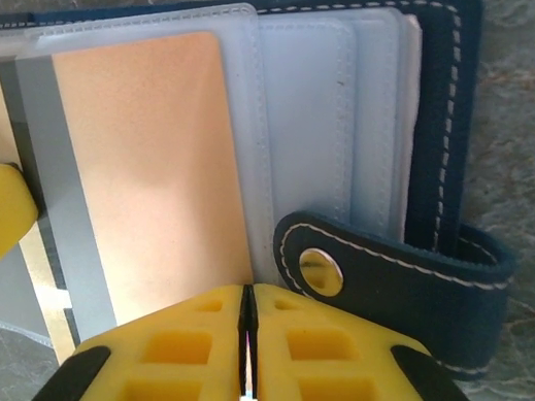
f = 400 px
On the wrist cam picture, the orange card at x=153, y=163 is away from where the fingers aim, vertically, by 32 mm up.
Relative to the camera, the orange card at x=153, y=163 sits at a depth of 88 mm.
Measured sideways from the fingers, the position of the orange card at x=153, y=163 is 21 mm to the left.
